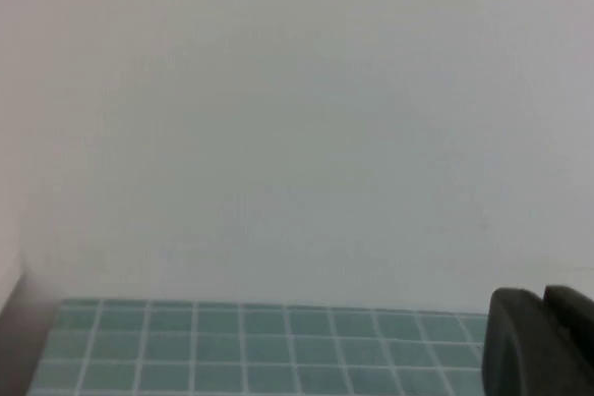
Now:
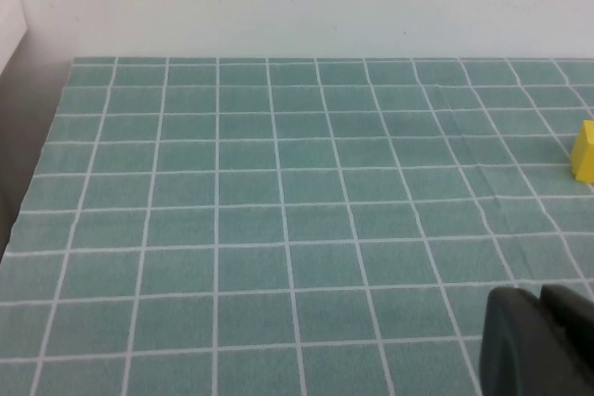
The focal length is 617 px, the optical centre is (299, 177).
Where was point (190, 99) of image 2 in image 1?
[166, 348]
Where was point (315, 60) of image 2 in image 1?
[285, 308]
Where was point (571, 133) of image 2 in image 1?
hidden
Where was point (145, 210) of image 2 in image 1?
out of view
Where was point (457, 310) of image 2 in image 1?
out of view
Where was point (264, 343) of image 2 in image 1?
out of view
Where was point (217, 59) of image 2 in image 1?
[194, 303]
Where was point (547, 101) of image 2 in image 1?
hidden
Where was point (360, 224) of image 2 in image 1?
out of view
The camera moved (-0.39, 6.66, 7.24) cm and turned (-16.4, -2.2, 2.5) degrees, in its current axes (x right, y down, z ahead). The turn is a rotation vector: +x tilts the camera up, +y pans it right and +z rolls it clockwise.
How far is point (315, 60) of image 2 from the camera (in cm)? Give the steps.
Same point in image 1: (285, 308)
Lens distortion: small
Corrected for the turn = (285, 308) rotated by (16.4, 2.2, -2.5) degrees = (311, 129)
Disparity in y = 129 - 60 = 69 px
Pixels from centre = 129 - 177 = -48 px
Depth = (focal length * move down - pixels from centre * move ahead) / disparity = (617 * 6.66 - (-48) * 7.24) / 69 = (4109.22 - (-347.52)) / 69 = 4456.74 / 69 = 64.6 cm
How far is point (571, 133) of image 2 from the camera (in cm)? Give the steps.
Same point in image 1: hidden, so can't triangulate
Depth ≈ 56.7 cm
